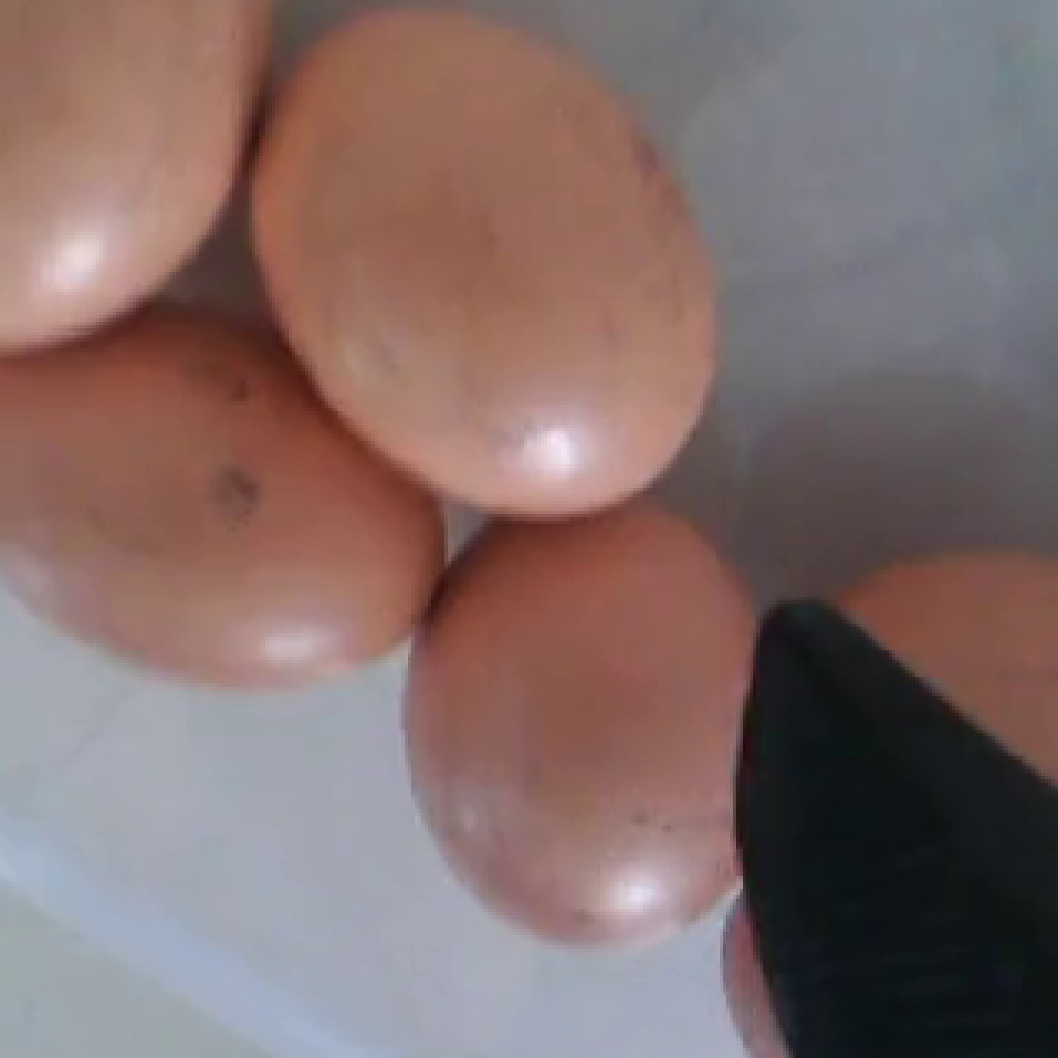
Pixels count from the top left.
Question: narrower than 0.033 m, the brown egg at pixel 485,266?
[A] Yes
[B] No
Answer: [B] No

